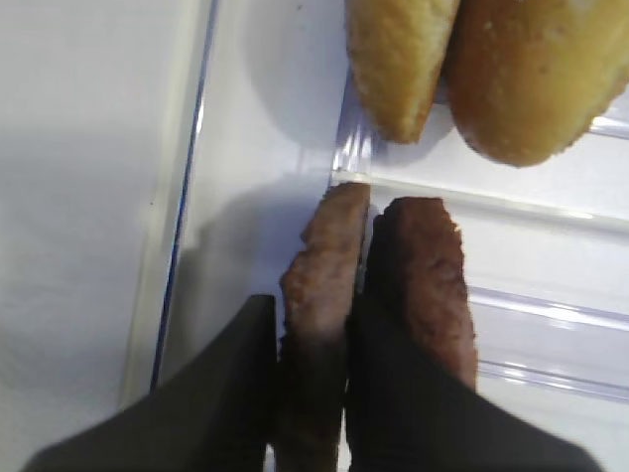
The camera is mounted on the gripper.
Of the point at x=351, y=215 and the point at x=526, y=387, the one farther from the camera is the point at x=526, y=387.
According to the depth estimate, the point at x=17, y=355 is 209 mm from the camera.
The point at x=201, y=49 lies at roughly 193 mm from the camera.
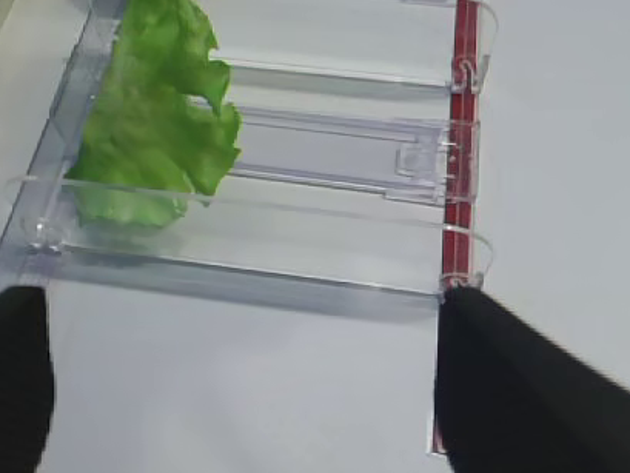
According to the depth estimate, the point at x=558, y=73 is 352 mm from the camera.
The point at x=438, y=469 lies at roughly 274 mm from the camera.
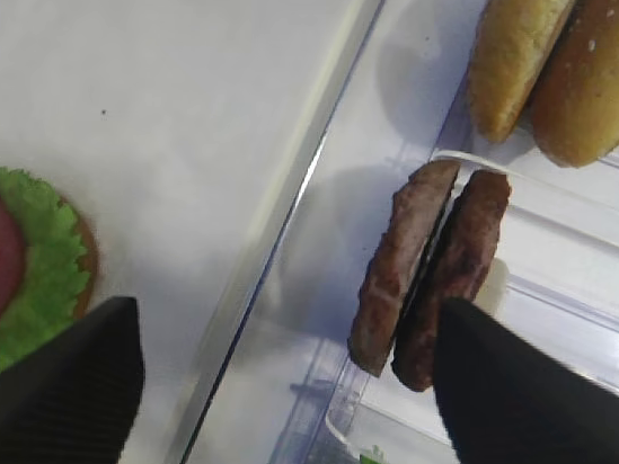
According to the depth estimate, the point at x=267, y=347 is 288 mm from the camera.
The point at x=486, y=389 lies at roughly 97 mm from the camera.
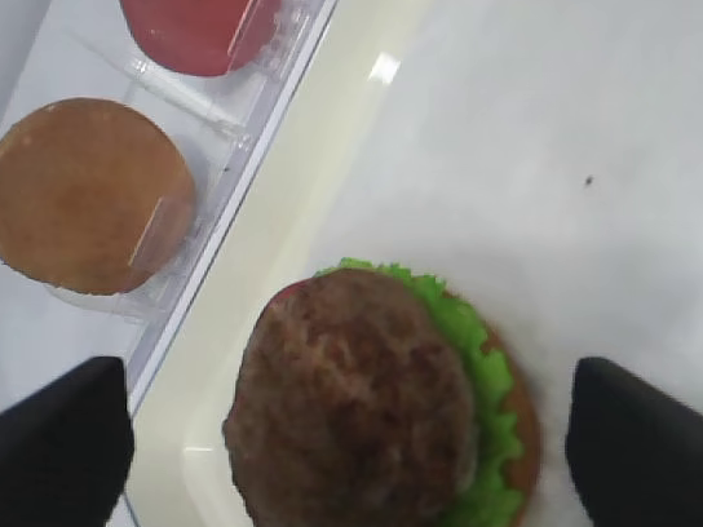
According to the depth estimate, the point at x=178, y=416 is 298 mm from the camera.
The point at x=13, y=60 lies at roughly 703 mm from the camera.
